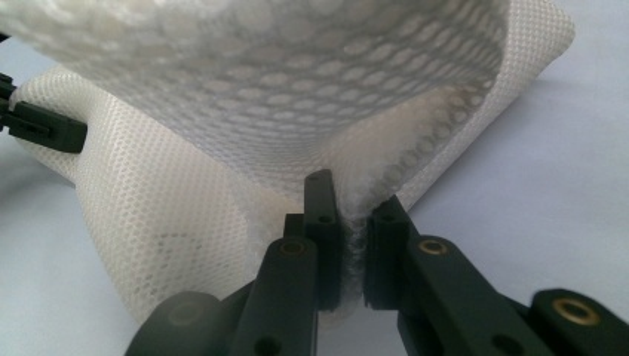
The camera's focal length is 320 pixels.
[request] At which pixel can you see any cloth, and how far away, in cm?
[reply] 178,200, 16 centimetres
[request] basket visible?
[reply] No
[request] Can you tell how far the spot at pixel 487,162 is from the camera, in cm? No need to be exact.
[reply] 18
